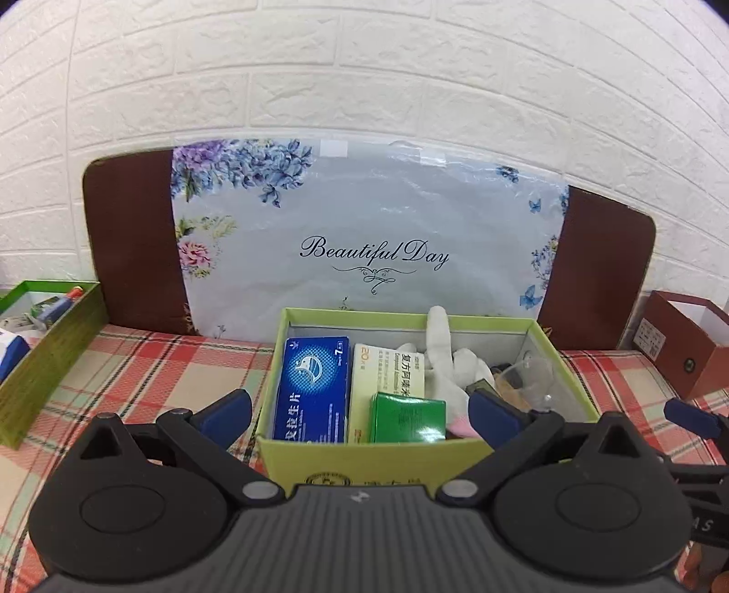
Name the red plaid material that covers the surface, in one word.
Cloth

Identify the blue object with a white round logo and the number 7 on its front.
It is a blue cardboard medicine box.

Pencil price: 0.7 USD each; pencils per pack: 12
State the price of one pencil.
One pencil costs 0.7 USD.

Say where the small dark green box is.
Inside the pale green open bin

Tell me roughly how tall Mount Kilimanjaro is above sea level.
About 5,895 metres

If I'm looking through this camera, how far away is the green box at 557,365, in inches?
11.4 inches.

